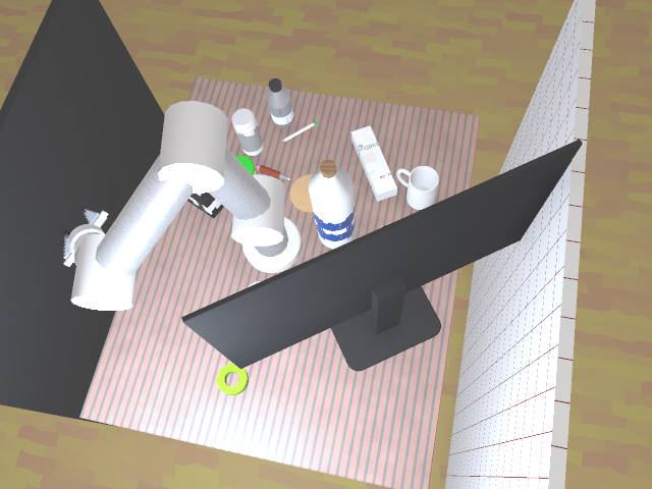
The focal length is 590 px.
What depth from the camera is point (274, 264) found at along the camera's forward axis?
131.3cm

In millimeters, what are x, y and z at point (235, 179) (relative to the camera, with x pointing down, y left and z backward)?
(-112, 156, -1017)

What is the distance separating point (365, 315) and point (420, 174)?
1.128ft

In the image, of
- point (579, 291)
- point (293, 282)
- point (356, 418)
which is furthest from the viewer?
point (579, 291)

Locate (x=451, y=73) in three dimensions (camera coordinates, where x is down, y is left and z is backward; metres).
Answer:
(-0.649, -0.478, -2.240)

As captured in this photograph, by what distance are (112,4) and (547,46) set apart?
178.0 cm

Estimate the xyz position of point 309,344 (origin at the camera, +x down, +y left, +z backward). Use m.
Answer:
(0.218, 0.036, -1.278)

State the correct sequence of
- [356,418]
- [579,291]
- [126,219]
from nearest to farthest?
[126,219] < [356,418] < [579,291]

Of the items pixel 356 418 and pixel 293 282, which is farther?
pixel 356 418

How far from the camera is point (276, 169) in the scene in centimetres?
144.0

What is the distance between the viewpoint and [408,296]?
4.236 feet

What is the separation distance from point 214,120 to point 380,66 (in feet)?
4.85

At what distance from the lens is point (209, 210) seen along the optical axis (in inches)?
53.52

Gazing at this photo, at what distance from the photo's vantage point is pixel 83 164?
1418mm

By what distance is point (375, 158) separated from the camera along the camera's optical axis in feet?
4.56

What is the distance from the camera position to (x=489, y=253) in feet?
3.85

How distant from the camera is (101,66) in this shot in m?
1.42

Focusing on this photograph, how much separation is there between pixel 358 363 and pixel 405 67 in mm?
1400

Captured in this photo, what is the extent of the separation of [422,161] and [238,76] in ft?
3.76

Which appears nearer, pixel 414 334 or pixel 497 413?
pixel 497 413

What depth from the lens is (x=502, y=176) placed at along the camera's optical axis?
2.716 ft

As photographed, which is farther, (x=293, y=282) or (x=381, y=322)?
(x=381, y=322)

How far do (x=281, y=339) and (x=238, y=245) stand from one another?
368 millimetres
